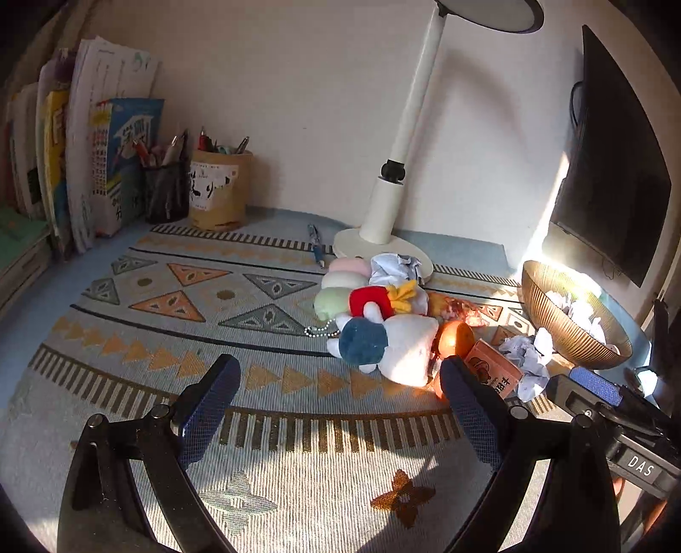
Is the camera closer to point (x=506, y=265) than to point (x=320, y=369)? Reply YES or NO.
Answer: NO.
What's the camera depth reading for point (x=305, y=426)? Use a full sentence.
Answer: Relative to the camera, point (x=305, y=426) sits at a depth of 156 mm.
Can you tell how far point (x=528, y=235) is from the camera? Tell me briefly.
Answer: The depth of point (x=528, y=235) is 511 mm.
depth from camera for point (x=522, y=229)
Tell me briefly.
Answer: Point (x=522, y=229) lies at roughly 500 mm from the camera.
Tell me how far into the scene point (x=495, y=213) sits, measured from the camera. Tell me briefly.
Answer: The scene depth at point (x=495, y=213) is 476 mm.
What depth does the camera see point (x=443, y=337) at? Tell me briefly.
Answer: Point (x=443, y=337) lies at roughly 220 mm from the camera.
